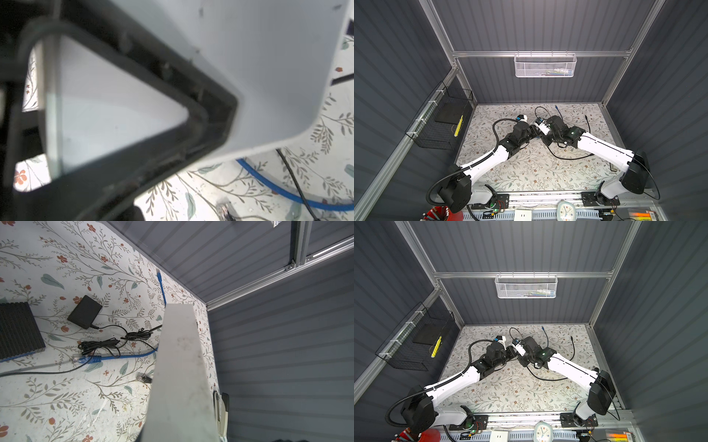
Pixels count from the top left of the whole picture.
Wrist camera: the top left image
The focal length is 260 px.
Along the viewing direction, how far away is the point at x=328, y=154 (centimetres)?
34.9

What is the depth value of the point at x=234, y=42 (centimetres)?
7.9

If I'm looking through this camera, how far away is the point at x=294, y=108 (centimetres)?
10.5

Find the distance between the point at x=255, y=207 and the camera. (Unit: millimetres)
319

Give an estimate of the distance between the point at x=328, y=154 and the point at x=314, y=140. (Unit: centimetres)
1.9

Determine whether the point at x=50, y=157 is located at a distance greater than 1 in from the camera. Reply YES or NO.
YES

